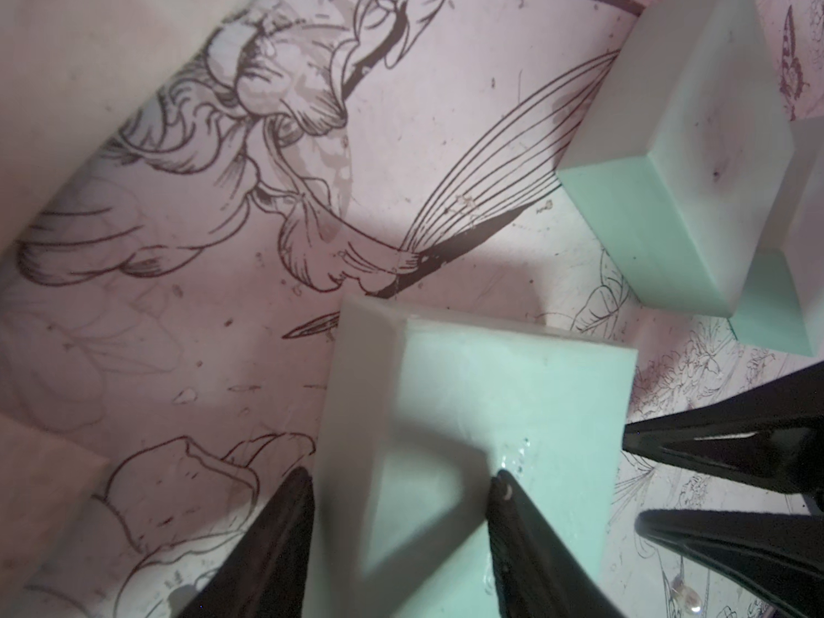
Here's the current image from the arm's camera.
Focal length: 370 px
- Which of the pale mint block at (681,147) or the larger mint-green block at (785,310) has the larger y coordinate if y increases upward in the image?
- the pale mint block
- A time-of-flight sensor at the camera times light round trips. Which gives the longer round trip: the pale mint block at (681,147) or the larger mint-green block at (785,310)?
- the larger mint-green block
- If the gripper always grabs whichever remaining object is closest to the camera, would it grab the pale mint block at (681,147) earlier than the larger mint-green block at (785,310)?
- yes
